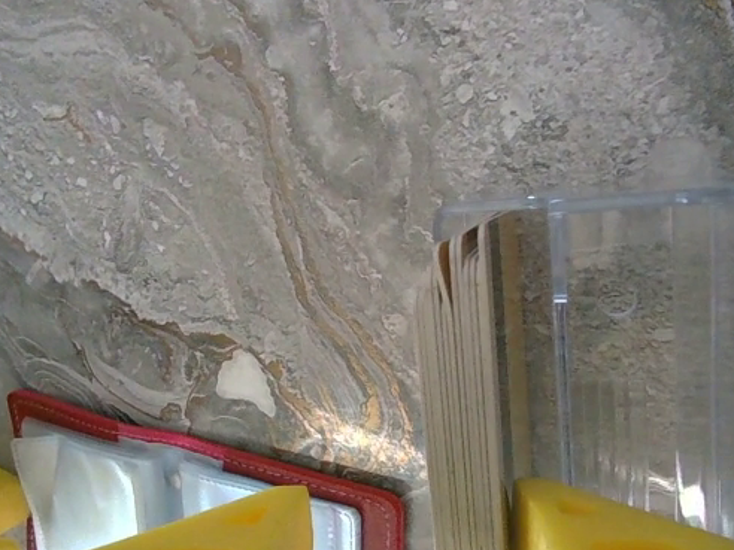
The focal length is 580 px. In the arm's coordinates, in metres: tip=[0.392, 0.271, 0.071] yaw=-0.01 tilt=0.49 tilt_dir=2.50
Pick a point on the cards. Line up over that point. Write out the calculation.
Cards: at (469, 438)
Where the gripper would land: (428, 486)
Error right in the picture ≈ 0.007 m
Error up in the picture ≈ 0.010 m
Picture right, in the arm's axes = (cos(yaw), sin(yaw)) = (cos(-0.01), sin(-0.01)) = (1.000, -0.010)
Picture up, in the arm's axes = (-sin(yaw), cos(yaw)) = (0.010, 1.000)
Move = error right · picture right + error up · picture up = 0.007 · (1.000, -0.010) + 0.010 · (0.010, 1.000) = (0.007, 0.010) m
Target = tip + move = (0.392, 0.271) + (0.007, 0.010) = (0.399, 0.281) m
Length of the move = √(0.007² + 0.010²) = 0.012 m
Lined up to begin with (within 0.02 m)? 0.012 < 0.02, so yes
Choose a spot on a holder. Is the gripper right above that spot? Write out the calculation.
Holder: at (223, 450)
Where the gripper would land: (428, 486)
Error right in the picture ≈ -0.084 m
Error up in the picture ≈ -0.025 m, ignoring height (the point only appears above the landing spot because of the viewpoint)
Picture right, in the arm's axes = (cos(yaw), sin(yaw)) = (cos(-0.01), sin(-0.01)) = (1.000, -0.010)
Picture up, in the arm's axes = (-sin(yaw), cos(yaw)) = (0.010, 1.000)
Move = error right · picture right + error up · picture up = -0.084 · (1.000, -0.010) + (-0.025) · (0.010, 1.000) = (-0.084, -0.024) m
Target = tip + move = (0.392, 0.271) + (-0.084, -0.024) = (0.308, 0.247) m
Length of the move = √((-0.084)² + (-0.024)²) = 0.087 m
Lined up (within 0.02 m)? 0.087 ≥ 0.02, so no
